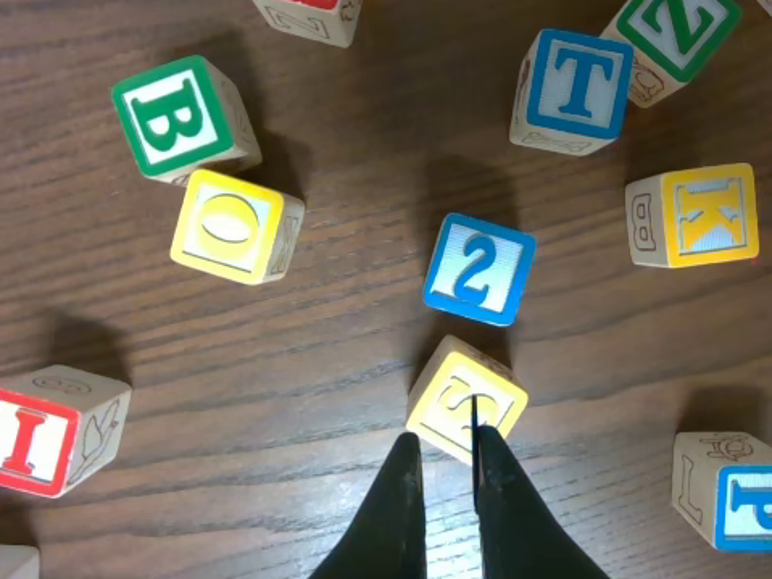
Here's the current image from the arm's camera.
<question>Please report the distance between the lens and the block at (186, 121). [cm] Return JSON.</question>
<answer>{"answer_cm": 15.7}</answer>
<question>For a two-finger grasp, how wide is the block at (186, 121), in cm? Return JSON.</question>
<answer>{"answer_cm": 3.7}</answer>
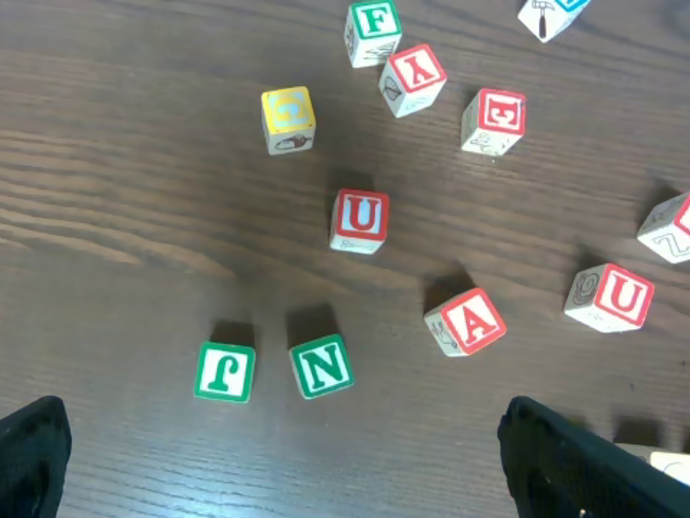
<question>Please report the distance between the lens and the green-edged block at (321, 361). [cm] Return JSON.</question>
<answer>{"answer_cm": 25.7}</answer>
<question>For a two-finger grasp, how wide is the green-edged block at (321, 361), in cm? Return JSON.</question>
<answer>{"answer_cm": 3.1}</answer>
